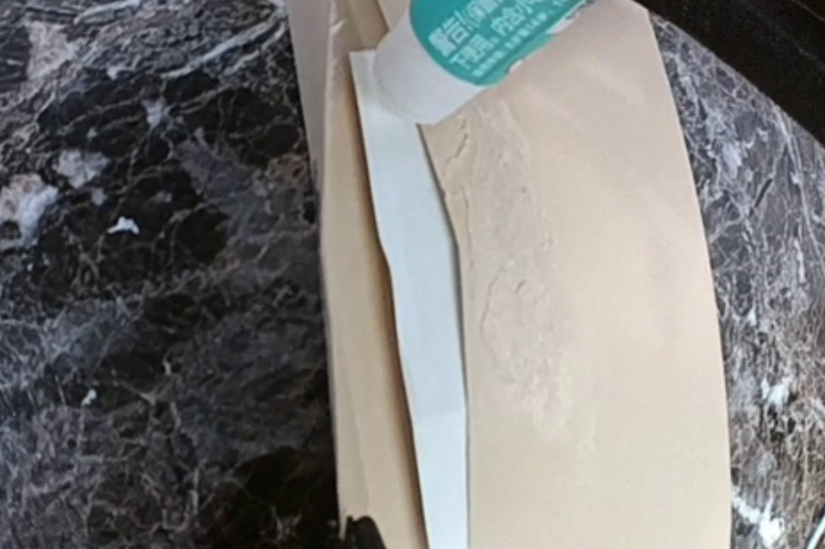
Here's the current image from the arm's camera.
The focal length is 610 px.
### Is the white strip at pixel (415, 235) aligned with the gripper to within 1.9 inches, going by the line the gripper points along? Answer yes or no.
Yes.

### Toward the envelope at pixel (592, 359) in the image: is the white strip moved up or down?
down

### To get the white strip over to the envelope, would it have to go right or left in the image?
right

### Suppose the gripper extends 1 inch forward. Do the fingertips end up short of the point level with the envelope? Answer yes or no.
Yes.

